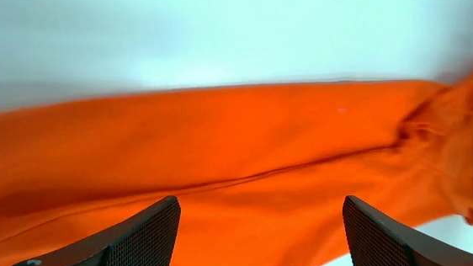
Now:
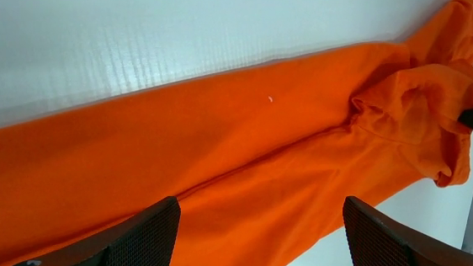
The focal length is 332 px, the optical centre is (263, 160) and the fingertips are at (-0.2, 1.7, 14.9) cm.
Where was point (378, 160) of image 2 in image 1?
[418, 184]
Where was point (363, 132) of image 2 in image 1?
[408, 155]
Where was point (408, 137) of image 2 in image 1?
[447, 169]
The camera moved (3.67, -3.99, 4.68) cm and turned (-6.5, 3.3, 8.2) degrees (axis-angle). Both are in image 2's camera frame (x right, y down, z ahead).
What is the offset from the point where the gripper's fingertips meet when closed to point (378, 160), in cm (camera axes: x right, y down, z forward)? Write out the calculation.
In image 1: (418, 184)
Lens distortion: small
Without the rotation = (418, 184) rotated by (6.5, -3.3, -8.2) degrees = (395, 126)
Shift in y = 126 - 160 = -34 px
Pixels from centre = 126 - 160 = -34 px
Depth = (focal length · move down - pixels from centre · move ahead) / shift = (332 · (-3.99) - (-34) · 4.68) / (-34) = (-1324.68 - (-159.12)) / (-34) = -1165.56 / (-34) = 34.3 cm
Right of the camera = (x - centre x) · depth / focal length = (378 - 263) · 34.3 / 332 = 11.9 cm
Down from the camera = (y - centre y) · depth / focal length = (160 - 160) · 34.3 / 332 = 0.0 cm
From the fingertips = (right, down, depth) - fingertips = (11.9, 0.0, 34.3) - (-0.2, 1.7, 14.9) = (12.1, -1.7, 19.4) cm
Between the fingers? no
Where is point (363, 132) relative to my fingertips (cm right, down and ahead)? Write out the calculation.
In image 1: (408, 155)
Lens distortion: small
Without the rotation = (408, 155) rotated by (6.5, -3.3, -8.2) degrees = (383, 99)
Shift in y = 99 - 132 = -33 px
Pixels from centre = 99 - 160 = -61 px
Depth = (focal length · move down - pixels from centre · move ahead) / shift = (332 · (-3.99) - (-61) · 4.68) / (-33) = (-1324.68 - (-285.48)) / (-33) = -1039.2 / (-33) = 31.5 cm
Right of the camera = (x - centre x) · depth / focal length = (363 - 263) · 31.5 / 332 = 9.5 cm
Down from the camera = (y - centre y) · depth / focal length = (132 - 160) · 31.5 / 332 = -2.7 cm
From the fingertips = (right, down, depth) - fingertips = (9.5, -2.7, 31.5) - (-0.2, 1.7, 14.9) = (9.7, -4.4, 16.6) cm
Between the fingers? no
